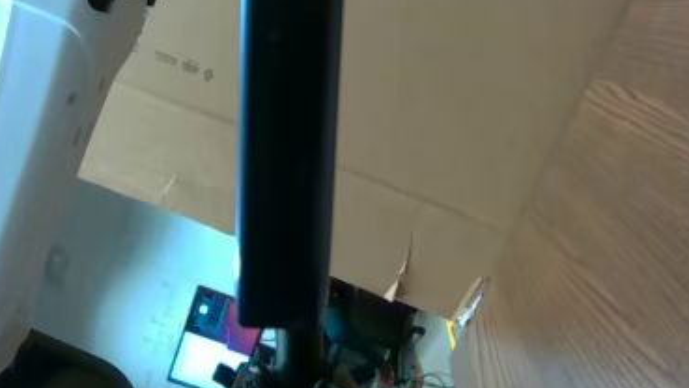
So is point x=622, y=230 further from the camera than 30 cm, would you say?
Yes.
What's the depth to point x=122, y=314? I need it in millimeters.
4509 mm.
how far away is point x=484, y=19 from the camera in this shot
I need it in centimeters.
73.1 cm.
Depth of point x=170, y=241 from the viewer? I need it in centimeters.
436.2 cm.
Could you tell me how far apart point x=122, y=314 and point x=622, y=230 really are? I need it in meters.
4.489 m.
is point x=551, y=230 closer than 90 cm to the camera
Yes.
